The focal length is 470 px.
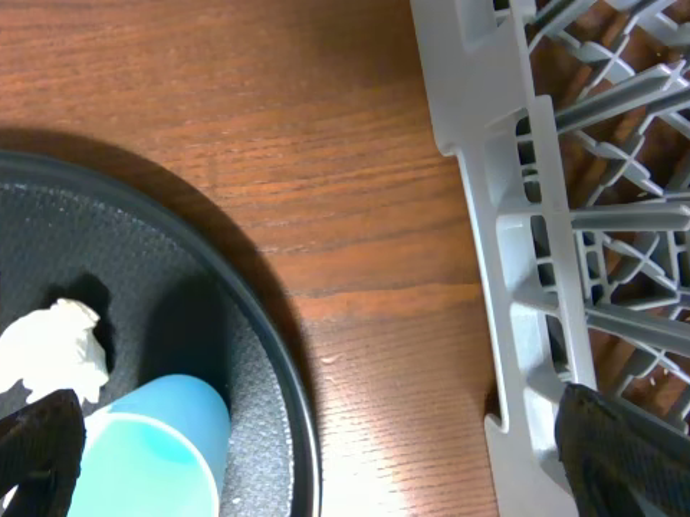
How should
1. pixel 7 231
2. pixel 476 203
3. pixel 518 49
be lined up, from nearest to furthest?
1. pixel 518 49
2. pixel 476 203
3. pixel 7 231

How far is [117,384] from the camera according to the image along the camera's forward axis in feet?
0.854

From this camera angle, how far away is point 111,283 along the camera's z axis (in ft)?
0.843

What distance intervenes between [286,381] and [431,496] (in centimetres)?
11.5

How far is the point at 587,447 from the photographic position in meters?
0.087

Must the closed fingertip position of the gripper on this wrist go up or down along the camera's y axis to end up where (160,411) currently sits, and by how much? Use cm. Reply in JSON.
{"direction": "down", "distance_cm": 2.9}

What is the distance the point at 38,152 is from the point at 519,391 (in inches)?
11.21

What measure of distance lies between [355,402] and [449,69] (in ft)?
0.616

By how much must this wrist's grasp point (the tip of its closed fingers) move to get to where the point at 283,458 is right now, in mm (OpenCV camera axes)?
(-30, 83, 176)

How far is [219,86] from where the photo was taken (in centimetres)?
25.8

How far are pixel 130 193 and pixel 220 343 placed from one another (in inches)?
3.80

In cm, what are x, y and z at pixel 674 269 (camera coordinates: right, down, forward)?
(17.8, 0.6, 26.1)

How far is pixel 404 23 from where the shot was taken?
10.35 inches

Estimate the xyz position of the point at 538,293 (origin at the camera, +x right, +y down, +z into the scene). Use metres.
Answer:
(0.081, 0.015, 0.201)

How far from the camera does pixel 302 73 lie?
261 mm

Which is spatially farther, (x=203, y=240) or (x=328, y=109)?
(x=328, y=109)

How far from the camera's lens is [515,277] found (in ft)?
0.698

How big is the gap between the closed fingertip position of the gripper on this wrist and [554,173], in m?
0.128

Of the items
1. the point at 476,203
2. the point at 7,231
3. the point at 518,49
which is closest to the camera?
the point at 518,49

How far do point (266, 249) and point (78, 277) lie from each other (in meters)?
0.108

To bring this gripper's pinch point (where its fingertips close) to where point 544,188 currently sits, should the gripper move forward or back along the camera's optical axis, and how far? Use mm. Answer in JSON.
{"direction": "forward", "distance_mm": 76}

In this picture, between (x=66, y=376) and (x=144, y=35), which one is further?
(x=144, y=35)

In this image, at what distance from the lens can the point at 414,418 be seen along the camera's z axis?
27.8cm

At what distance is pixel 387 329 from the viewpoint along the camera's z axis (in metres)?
0.273

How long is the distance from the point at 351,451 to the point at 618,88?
0.229 m

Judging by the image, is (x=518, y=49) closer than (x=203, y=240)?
Yes

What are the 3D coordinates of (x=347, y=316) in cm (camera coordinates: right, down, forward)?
(0.1, 3.4, 27.1)
